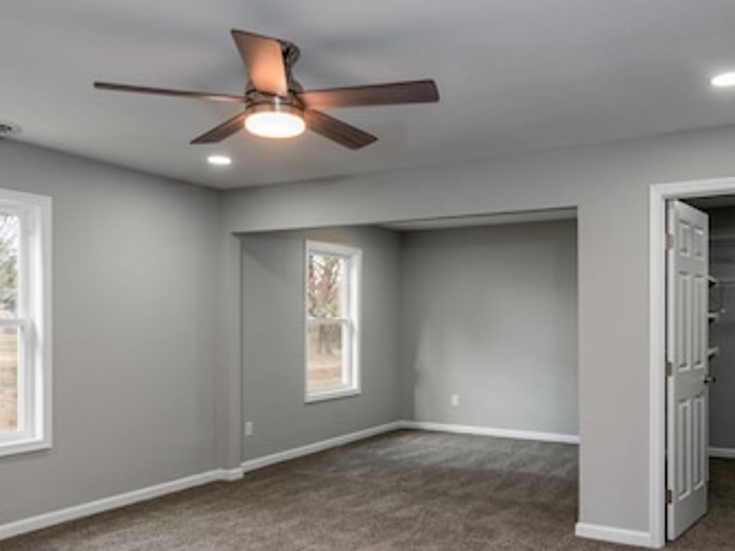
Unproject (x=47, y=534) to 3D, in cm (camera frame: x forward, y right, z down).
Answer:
(452, -193, 156)

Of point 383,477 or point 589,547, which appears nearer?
point 589,547

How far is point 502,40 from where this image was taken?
297 cm

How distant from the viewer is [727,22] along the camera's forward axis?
285 cm

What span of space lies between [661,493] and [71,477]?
11.8 feet

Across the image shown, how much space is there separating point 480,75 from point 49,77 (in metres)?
1.89

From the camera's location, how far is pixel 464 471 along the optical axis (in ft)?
21.3

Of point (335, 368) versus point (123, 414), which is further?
point (335, 368)

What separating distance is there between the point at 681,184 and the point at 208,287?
3.48 meters

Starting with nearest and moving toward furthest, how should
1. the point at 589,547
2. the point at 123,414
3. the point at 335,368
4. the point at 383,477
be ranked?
the point at 589,547 < the point at 123,414 < the point at 383,477 < the point at 335,368

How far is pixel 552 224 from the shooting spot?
8.02m

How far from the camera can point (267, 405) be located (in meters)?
6.73

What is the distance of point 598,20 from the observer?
2.80 meters

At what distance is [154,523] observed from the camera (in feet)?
15.7

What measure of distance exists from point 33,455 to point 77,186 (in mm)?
1735

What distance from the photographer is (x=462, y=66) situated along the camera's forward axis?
3.26 m

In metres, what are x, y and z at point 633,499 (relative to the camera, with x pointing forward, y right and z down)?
(4.59, 1.53, 1.30)

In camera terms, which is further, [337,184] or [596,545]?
[337,184]

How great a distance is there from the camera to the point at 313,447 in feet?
23.9

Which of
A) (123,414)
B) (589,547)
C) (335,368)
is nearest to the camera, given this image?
(589,547)

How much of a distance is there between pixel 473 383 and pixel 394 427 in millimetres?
1006

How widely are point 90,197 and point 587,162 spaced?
3.19 metres

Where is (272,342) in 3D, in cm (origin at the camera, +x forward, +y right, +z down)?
(682, -85, 59)
